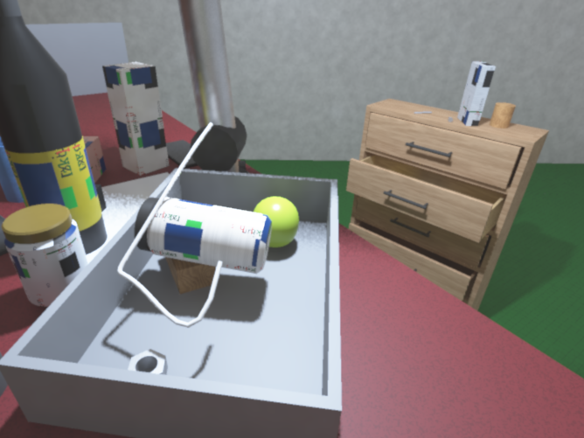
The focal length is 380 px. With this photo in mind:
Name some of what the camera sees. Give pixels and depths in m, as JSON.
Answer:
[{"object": "bottle", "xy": [38, 121], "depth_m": 0.416}, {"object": "jar", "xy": [44, 250], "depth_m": 0.388}, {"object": "box", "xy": [137, 115], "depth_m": 0.705}]

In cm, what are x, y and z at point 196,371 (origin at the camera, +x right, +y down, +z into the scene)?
(-9.3, 14.9, 36.2)

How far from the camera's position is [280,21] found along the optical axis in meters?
2.454

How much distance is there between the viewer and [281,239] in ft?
1.686

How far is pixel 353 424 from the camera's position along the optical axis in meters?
0.332

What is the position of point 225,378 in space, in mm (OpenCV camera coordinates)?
(-64, 153, 358)

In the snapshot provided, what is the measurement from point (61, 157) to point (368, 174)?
107.0 centimetres

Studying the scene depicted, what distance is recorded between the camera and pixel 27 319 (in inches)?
16.34

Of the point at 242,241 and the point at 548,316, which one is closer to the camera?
the point at 242,241

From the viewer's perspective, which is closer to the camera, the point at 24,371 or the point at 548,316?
the point at 24,371

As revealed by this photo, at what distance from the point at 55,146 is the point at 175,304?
0.778ft

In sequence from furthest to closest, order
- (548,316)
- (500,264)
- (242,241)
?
1. (500,264)
2. (548,316)
3. (242,241)

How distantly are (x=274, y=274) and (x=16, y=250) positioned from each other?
29.3cm

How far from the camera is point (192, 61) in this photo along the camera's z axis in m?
0.565

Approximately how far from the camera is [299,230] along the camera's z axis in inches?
23.24

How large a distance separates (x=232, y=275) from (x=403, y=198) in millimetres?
905

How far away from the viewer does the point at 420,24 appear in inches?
98.76

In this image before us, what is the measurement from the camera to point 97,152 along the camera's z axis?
725mm
